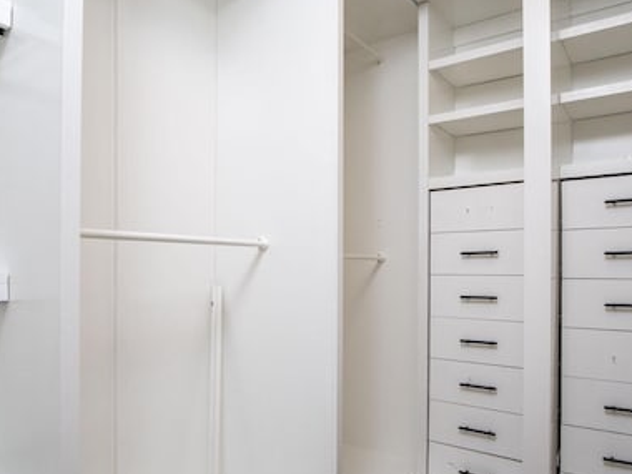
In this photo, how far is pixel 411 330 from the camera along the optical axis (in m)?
2.56

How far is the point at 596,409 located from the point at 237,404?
1.34 m

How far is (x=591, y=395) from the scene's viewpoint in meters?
1.92

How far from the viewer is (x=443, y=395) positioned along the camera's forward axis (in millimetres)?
2188

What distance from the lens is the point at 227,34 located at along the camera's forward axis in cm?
196

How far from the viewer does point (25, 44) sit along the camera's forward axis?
101 centimetres

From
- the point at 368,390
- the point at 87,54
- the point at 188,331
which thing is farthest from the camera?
the point at 368,390

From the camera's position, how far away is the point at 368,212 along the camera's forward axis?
2721mm

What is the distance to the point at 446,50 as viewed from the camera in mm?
2572

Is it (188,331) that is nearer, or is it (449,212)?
(188,331)

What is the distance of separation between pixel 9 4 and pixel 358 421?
2.42m

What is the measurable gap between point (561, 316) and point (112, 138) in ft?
5.87

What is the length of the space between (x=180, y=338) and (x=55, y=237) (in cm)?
93

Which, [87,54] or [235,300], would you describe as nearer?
[87,54]

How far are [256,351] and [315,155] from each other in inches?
29.0

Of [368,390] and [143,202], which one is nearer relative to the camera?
[143,202]

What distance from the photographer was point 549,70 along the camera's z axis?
1.92 meters

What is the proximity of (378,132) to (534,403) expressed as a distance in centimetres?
153

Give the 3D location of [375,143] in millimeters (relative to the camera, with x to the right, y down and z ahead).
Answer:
(298, -487, 2731)

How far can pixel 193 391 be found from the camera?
1806mm

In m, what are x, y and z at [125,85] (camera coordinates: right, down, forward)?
(-0.65, -0.51, 1.64)

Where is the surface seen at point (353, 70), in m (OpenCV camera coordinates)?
(0.19, -0.90, 2.82)

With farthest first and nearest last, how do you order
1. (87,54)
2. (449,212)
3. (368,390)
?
(368,390), (449,212), (87,54)
